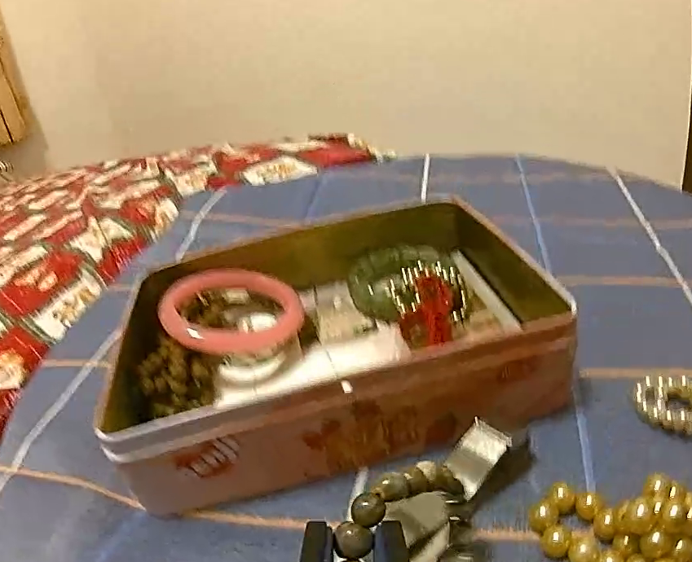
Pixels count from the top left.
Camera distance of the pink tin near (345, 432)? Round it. 18 cm
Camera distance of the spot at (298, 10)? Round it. 152 cm
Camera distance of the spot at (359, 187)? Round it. 46 cm
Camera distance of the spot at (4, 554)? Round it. 16 cm
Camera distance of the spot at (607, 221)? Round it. 36 cm
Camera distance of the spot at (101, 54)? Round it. 208 cm
